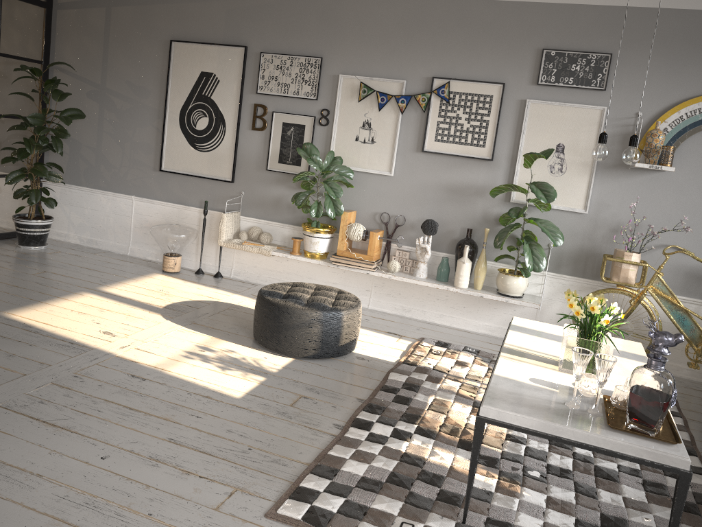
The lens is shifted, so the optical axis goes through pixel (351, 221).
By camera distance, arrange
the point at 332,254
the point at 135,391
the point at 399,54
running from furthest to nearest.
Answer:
the point at 332,254
the point at 399,54
the point at 135,391

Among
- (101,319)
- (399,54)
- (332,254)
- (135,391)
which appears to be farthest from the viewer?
(332,254)

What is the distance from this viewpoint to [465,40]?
481 cm

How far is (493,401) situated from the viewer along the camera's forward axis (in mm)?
2319

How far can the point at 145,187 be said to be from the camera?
19.5 ft

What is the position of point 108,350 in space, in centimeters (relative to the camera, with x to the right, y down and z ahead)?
(-145, 77, 363)

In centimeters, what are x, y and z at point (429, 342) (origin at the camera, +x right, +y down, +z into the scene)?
(58, 89, 447)

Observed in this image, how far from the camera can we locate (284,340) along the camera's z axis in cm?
384

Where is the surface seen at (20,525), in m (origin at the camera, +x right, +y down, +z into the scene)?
(-1.12, 1.03, 2.05)

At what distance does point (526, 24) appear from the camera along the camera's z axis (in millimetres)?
4651

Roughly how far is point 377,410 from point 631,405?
139 cm

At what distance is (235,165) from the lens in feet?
18.3

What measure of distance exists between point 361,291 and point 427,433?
2313mm

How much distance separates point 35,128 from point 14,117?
0.80 metres

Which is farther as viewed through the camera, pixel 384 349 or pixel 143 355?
pixel 384 349

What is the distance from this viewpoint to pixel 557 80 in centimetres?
459

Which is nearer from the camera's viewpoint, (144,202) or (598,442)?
(598,442)

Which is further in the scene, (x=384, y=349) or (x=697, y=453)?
(x=384, y=349)

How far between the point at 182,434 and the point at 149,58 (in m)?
4.12

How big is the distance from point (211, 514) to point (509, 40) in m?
3.91

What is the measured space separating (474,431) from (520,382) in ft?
1.26

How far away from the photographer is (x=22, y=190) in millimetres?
5742

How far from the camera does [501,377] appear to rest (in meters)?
2.58
